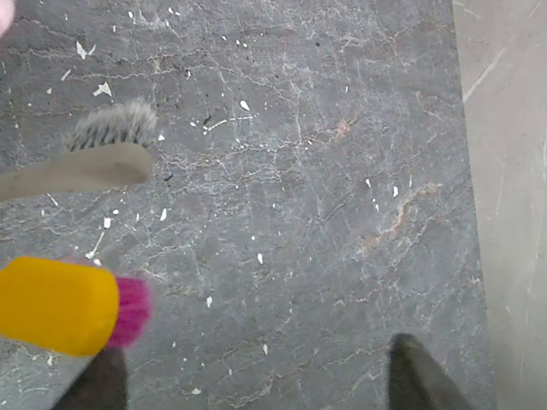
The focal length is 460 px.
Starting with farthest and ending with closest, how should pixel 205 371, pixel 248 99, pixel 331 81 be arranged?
1. pixel 331 81
2. pixel 248 99
3. pixel 205 371

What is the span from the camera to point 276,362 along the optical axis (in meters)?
0.350

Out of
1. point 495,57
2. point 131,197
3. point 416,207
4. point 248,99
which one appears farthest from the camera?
point 495,57

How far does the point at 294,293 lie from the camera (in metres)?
0.366

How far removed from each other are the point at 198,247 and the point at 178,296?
3.0 centimetres

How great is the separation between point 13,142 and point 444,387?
0.223 metres

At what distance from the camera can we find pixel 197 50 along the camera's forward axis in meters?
0.311

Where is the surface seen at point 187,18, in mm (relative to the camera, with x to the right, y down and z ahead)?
(-61, -124, 306)

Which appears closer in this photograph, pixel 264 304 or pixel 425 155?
pixel 264 304

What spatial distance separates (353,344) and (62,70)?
302 millimetres

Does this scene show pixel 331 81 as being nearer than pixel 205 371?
No

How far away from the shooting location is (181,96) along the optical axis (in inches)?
11.84

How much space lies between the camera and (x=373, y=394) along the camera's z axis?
1.395 feet

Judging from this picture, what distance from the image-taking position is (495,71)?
0.633 metres

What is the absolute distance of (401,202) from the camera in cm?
48.2

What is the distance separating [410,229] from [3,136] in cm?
38.5

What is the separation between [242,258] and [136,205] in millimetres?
87

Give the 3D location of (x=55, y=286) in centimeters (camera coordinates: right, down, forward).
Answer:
(-3.6, 1.2, 8.0)

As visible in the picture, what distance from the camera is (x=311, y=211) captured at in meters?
0.384

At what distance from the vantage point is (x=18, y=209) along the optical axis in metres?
0.232

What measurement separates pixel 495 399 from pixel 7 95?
0.590 metres

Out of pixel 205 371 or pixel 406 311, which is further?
pixel 406 311

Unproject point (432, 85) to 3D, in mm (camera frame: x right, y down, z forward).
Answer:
(195, -140, 557)
